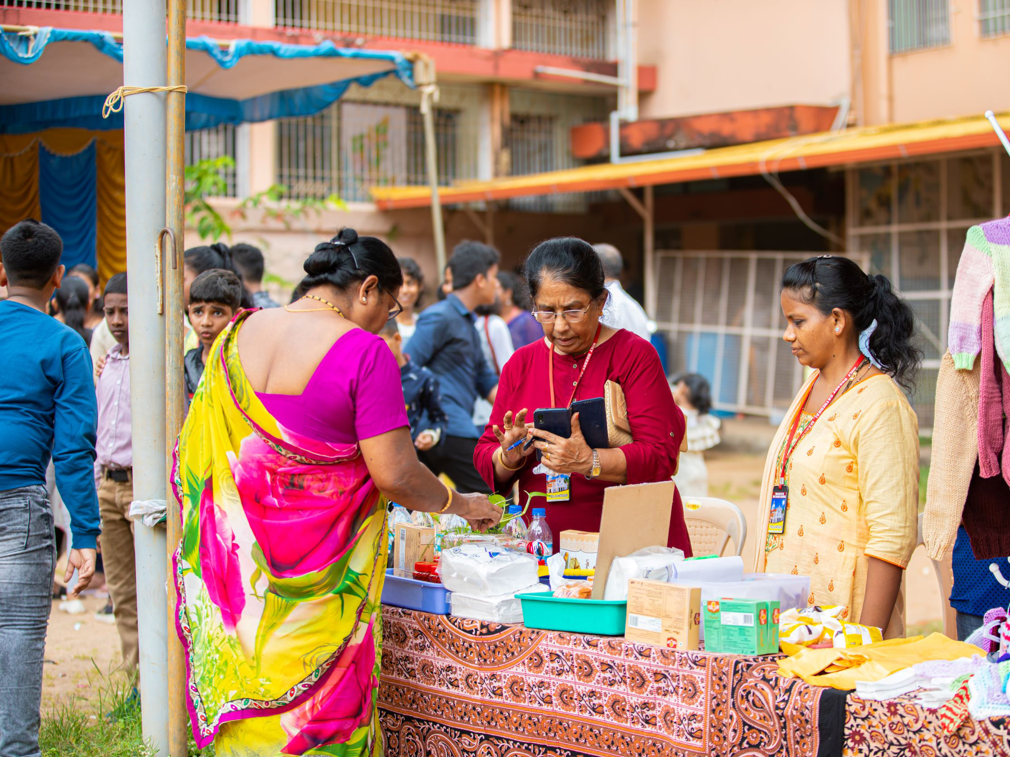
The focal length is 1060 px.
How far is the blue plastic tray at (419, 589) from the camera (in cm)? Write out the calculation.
Opposite edges: (382, 586), (450, 601)
Physical span ≈ 18.4 cm
Span in the image = √((450 - 382)² + (601 - 586)²) = 70 px
Distance = focal length · physical span / span in the image = 1060 · 18.4 / 70 = 278.6 cm
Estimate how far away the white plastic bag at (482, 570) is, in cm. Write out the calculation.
Opposite edges: (438, 570), (537, 570)
Physical span ≈ 25.0 cm
Span in the image = 537 - 438 = 99 px
Distance = focal length · physical span / span in the image = 1060 · 25.0 / 99 = 267.7 cm
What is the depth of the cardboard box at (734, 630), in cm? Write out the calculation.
Opposite edges: (703, 626), (775, 626)
Physical span ≈ 15.4 cm
Span in the image = 775 - 703 = 72 px
Distance = focal length · physical span / span in the image = 1060 · 15.4 / 72 = 226.7 cm
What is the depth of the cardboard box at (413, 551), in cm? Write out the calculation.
Opposite edges: (410, 523), (410, 578)
Physical span ≈ 15.7 cm
Span in the image = 578 - 523 = 55 px
Distance = focal length · physical span / span in the image = 1060 · 15.7 / 55 = 302.6 cm
